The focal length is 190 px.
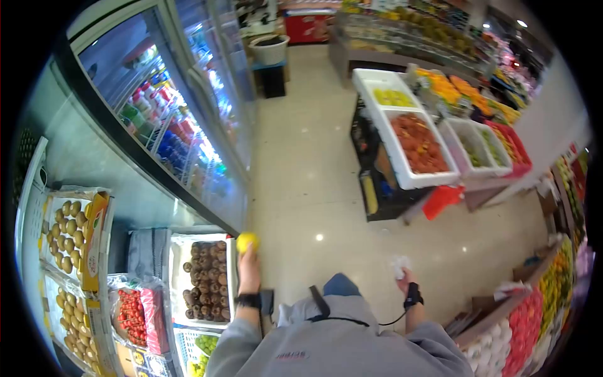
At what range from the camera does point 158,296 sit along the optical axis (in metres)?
0.539

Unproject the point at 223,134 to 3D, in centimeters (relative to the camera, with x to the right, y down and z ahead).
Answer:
(-48.1, -39.8, 100.6)

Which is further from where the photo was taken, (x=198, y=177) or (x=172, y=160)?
(x=198, y=177)

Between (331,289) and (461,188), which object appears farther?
(461,188)

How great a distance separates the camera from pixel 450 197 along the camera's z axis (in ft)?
2.899

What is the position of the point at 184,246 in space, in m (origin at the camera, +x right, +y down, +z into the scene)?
(-0.667, 0.241, 0.888)

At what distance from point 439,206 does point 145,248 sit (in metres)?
1.613

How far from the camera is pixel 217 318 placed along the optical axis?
2.407ft

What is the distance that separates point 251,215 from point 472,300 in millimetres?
2212

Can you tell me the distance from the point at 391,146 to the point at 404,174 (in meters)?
0.182

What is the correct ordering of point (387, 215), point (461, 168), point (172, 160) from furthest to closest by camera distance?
point (387, 215), point (461, 168), point (172, 160)

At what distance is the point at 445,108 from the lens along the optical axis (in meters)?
0.773

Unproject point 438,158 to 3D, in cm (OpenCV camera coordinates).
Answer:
(73.2, -24.4, 86.1)

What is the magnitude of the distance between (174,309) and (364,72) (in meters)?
1.862

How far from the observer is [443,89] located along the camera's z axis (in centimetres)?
93.7

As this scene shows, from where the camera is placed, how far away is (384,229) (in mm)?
1479

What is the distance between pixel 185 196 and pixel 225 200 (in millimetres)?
703

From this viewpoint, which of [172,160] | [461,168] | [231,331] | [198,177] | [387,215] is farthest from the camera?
[387,215]

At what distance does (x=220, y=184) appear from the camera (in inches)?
49.90

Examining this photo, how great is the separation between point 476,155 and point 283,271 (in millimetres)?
1578

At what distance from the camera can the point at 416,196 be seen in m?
1.104

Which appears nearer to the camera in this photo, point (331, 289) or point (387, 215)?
point (331, 289)

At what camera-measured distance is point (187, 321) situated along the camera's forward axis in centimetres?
66.2
